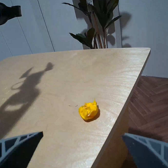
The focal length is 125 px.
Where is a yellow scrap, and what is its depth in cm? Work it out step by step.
Position in the image: (88, 110)
Edge pixels: (79, 114), (98, 106)
Apparent size = √((98 - 79)² + (114 - 106)²) = 21 px
Physical size ≈ 3.9 cm
Depth = focal length · physical size / apparent size = 125 · 3.9 / 21 = 23.2 cm
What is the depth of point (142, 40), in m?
1.44
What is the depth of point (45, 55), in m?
0.75
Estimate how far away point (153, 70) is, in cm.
158.8
